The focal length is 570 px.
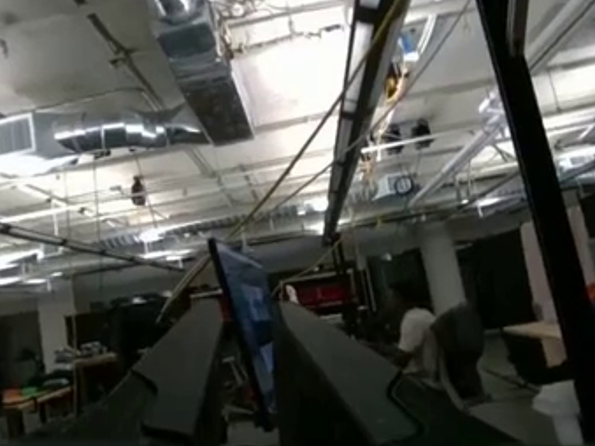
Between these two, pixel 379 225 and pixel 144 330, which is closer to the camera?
pixel 144 330

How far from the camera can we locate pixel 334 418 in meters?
0.07

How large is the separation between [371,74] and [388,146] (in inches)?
96.56

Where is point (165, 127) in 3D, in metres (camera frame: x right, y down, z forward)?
(-0.902, -0.654, 3.807)

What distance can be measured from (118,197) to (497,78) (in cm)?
485.6

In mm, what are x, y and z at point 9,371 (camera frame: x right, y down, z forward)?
(-2583, 1345, 4752)

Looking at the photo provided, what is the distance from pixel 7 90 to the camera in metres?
3.49

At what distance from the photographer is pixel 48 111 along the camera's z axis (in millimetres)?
3610

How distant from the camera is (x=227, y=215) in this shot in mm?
5695

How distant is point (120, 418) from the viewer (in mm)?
60

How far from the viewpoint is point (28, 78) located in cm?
342.1

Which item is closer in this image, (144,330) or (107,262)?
(144,330)

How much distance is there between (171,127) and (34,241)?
2.10 meters

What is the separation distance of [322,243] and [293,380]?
17.529ft

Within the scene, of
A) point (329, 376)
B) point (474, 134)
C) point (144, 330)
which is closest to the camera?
point (329, 376)

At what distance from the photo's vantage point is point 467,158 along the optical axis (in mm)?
5552

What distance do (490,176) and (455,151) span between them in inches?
15.28

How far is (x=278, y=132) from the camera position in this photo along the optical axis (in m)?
4.90

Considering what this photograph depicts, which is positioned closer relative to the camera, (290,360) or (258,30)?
(290,360)

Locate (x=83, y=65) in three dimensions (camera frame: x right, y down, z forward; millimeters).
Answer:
(-1356, -1001, 3443)

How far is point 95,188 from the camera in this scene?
16.864 ft

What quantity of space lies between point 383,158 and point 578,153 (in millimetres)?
1651

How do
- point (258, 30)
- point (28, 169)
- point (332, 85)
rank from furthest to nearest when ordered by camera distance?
point (332, 85)
point (28, 169)
point (258, 30)
